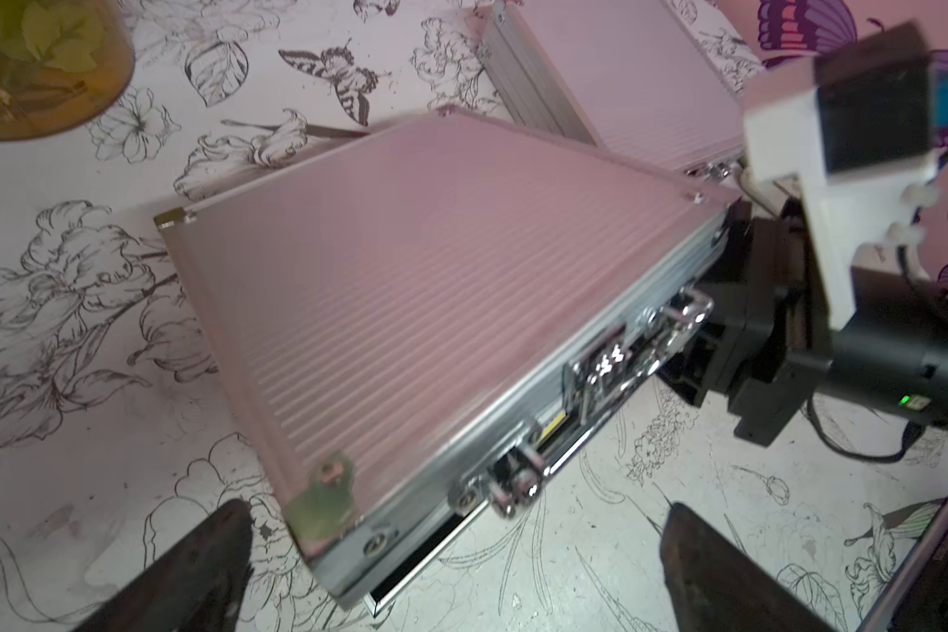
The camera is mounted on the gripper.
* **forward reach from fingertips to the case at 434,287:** 8.2 centimeters
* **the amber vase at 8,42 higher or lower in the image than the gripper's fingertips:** higher
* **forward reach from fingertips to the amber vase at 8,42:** 21.3 centimeters
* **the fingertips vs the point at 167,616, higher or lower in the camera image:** higher
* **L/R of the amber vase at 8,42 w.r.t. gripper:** left
